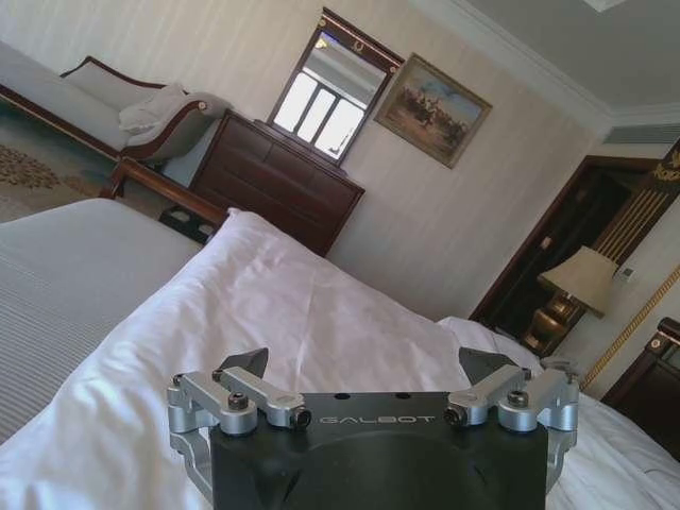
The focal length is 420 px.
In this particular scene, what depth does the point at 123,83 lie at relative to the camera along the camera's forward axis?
10.417 ft

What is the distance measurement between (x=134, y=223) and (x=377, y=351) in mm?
969

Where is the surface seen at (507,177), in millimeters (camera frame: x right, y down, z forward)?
(1423, -719, 3610)

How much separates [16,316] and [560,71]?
3.843 metres

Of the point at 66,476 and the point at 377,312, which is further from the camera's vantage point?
the point at 377,312

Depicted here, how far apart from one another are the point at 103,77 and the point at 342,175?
6.463ft

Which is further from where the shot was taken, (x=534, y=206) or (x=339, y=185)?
(x=534, y=206)

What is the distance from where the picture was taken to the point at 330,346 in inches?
40.91

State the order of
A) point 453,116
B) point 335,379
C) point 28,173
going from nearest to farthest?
1. point 335,379
2. point 28,173
3. point 453,116

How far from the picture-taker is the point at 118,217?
145.0 cm

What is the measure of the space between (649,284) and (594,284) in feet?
0.999

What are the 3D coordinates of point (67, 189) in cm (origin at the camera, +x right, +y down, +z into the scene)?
(-159.9, -41.6, 241.1)

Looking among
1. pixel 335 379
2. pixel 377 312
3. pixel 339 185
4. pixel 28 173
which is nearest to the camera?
pixel 335 379

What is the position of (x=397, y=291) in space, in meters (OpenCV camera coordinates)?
(0.507, 0.280, 3.848)

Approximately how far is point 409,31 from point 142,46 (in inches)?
81.64

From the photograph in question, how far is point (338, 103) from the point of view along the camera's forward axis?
3365 millimetres

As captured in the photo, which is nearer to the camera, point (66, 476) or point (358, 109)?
point (66, 476)

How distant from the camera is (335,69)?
328.8cm

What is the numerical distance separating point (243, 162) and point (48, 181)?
1.203 meters

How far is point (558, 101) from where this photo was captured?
135.78 inches

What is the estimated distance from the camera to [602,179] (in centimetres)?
346.5

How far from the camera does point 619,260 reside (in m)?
2.648

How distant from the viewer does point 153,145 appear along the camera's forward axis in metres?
2.726
